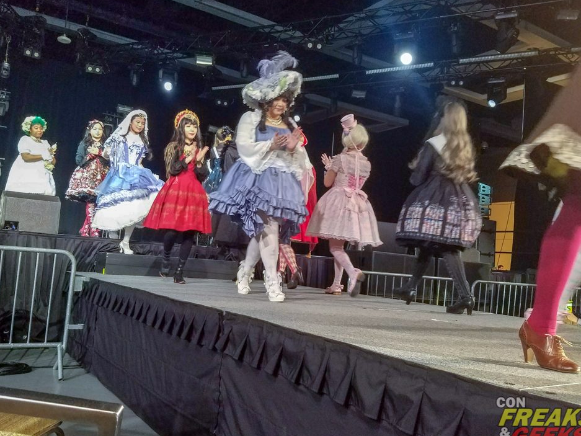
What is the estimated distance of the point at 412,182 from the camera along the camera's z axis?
3768 millimetres

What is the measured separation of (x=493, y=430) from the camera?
54.6 inches

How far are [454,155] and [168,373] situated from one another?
92.4 inches

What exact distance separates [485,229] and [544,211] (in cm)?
132

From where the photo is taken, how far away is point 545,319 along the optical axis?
5.63ft

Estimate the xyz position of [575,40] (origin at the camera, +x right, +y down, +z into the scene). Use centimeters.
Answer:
(523, -326, 989)

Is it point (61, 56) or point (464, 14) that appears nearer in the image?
point (464, 14)

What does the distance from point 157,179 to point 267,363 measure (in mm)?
4703

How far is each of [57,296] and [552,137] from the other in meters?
5.70

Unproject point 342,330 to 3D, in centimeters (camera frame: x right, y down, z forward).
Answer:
(23, 49, 236)

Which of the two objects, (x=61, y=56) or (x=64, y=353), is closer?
(x=64, y=353)

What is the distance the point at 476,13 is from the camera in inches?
318

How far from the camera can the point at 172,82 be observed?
1090 centimetres

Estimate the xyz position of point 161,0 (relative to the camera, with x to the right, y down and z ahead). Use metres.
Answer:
(-2.39, -4.03, 9.90)

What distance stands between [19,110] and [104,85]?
73.9 inches

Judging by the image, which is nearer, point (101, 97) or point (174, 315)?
point (174, 315)

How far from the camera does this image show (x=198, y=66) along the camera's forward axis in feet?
34.0

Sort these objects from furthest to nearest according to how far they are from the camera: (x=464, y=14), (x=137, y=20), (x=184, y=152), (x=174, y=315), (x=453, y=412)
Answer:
(x=137, y=20) → (x=464, y=14) → (x=184, y=152) → (x=174, y=315) → (x=453, y=412)

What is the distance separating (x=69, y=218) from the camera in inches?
461

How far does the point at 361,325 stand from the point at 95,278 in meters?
3.07

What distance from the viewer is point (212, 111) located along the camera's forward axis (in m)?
13.4

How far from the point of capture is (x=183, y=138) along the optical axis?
5143 millimetres

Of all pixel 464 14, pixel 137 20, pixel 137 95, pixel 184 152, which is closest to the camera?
pixel 184 152
